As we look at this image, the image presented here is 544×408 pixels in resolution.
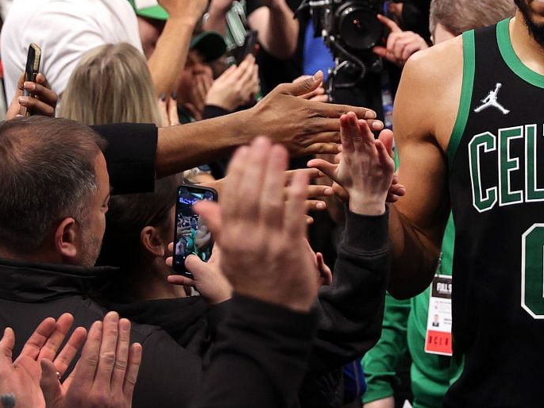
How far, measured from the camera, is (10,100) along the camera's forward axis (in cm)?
491

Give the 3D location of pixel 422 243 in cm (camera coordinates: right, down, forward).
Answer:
(35, 9, 327)

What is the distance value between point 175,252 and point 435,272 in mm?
654

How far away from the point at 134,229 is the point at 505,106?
33.7 inches

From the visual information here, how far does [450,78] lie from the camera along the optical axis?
315 cm

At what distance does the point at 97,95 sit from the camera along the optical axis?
3.52 metres

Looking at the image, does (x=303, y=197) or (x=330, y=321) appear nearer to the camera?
(x=303, y=197)

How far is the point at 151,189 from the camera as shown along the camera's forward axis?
3.07 metres

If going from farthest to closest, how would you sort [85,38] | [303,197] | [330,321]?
[85,38] > [330,321] > [303,197]

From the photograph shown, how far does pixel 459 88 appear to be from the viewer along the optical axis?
3.13 m

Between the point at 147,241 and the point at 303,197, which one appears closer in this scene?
the point at 303,197

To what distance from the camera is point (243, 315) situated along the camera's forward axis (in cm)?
194

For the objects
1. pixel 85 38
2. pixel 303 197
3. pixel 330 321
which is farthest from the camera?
pixel 85 38

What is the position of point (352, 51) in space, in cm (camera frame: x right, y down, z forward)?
(25, -47, 434)

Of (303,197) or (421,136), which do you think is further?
(421,136)

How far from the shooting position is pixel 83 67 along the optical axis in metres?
3.58

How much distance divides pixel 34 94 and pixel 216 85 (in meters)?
0.96

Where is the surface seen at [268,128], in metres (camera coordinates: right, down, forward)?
(-0.01, -0.17, 3.19)

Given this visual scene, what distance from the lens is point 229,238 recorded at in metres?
1.90

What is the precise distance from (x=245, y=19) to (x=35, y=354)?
3927 millimetres

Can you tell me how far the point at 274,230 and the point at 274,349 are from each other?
165 mm

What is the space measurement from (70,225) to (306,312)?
0.90 meters

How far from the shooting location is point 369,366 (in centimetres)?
385
